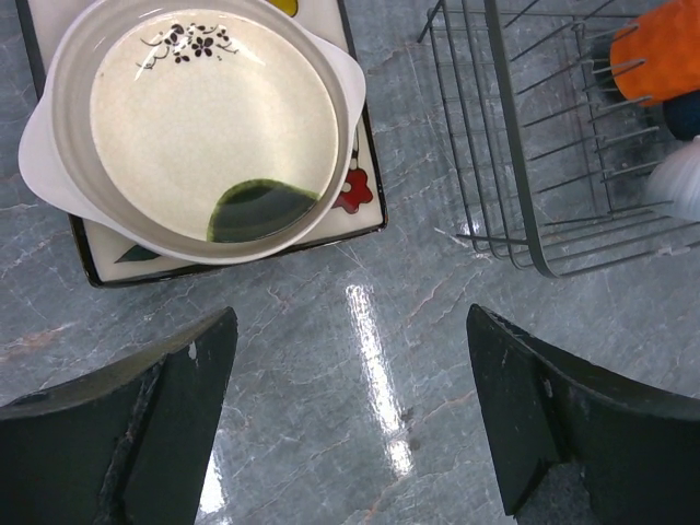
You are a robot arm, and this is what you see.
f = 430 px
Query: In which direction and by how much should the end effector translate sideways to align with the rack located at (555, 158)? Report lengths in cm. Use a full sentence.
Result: I need to move sideways to line up with the rack located at (555, 158), and the move is 20.2 centimetres to the right.
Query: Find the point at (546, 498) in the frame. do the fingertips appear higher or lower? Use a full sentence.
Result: In the frame, the fingertips appear higher than the point at (546, 498).
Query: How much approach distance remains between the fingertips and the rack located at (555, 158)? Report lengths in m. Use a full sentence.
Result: To be level with the rack located at (555, 158), the gripper must still advance 0.273 metres.
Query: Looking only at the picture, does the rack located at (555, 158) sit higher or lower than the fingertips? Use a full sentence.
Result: In the picture, the rack located at (555, 158) appears higher than the fingertips.
